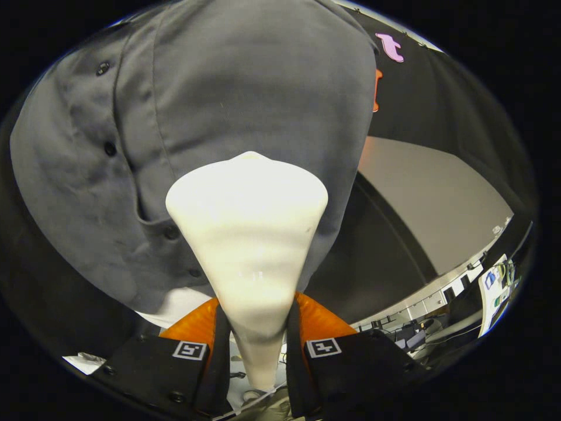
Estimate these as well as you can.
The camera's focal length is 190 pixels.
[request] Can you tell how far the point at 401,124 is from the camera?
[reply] Around 81.6 cm.
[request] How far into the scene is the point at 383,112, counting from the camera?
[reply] Around 77.2 cm.
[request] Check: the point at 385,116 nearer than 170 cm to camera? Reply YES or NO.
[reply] YES.
